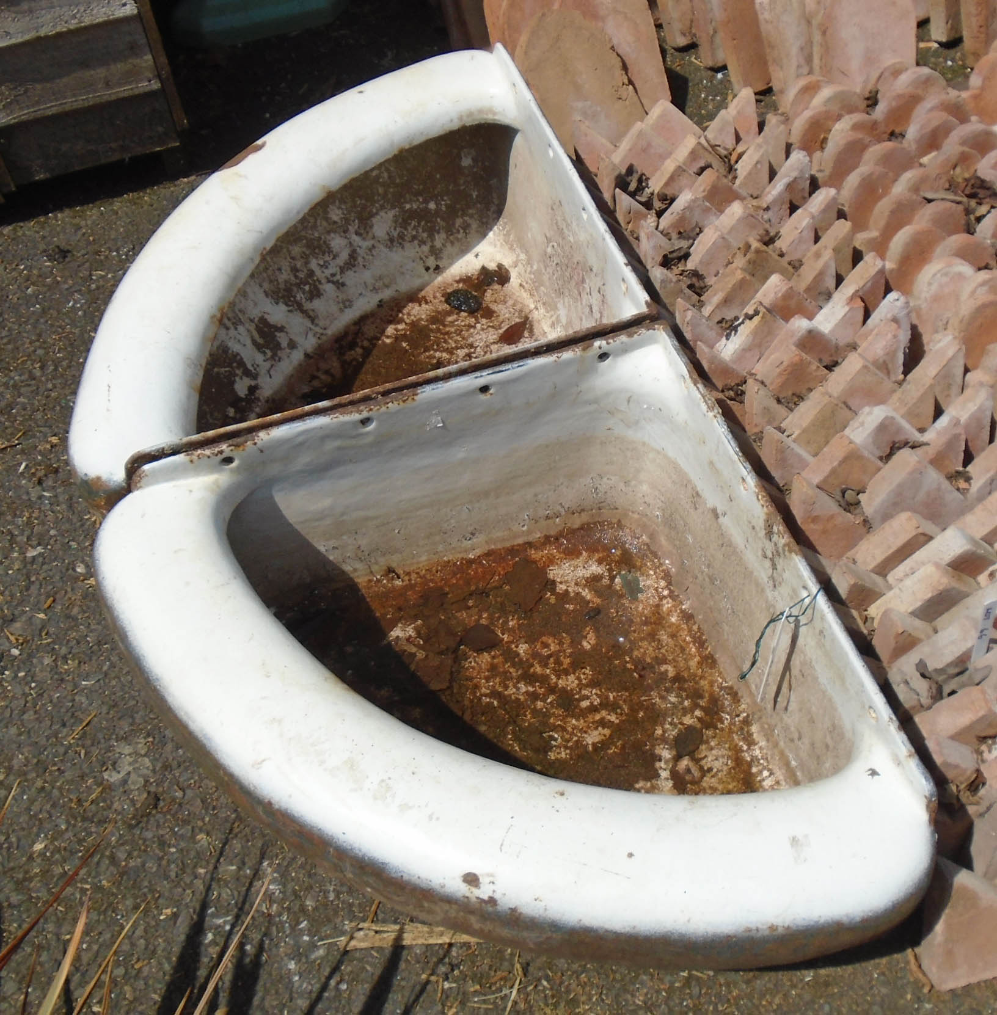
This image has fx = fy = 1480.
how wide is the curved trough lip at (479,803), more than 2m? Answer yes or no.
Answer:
No.
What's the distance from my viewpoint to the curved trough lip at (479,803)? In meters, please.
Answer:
About 1.37m.
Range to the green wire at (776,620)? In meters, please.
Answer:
About 1.59m.
